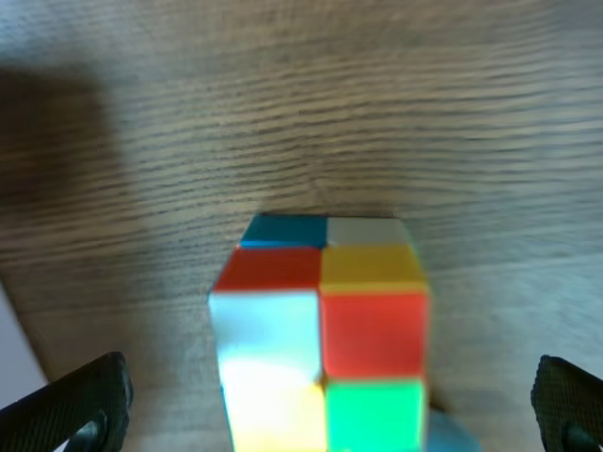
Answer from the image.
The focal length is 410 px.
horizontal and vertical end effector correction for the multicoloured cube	0 cm to the left / 2 cm up.
